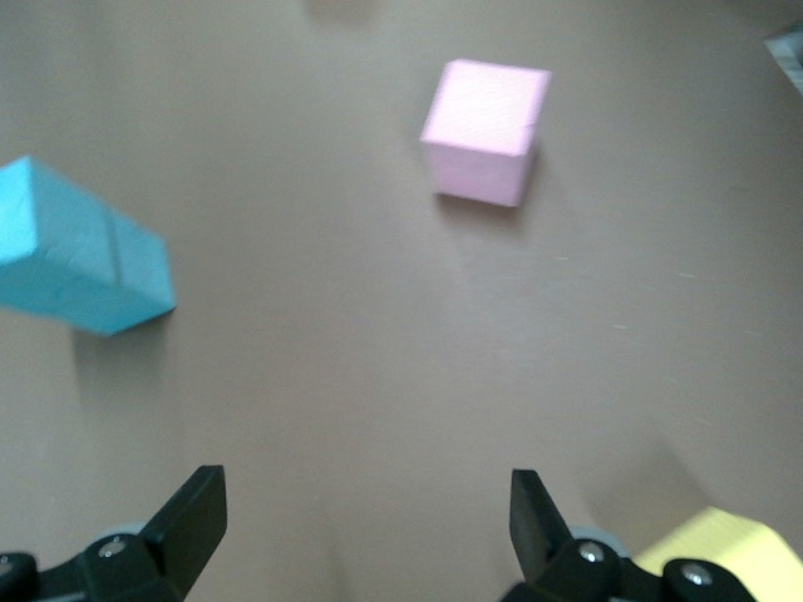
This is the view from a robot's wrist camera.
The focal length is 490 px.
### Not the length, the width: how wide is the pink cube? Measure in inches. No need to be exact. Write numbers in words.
three inches

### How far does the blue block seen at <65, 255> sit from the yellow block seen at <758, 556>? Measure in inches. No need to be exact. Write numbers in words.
fifteen inches

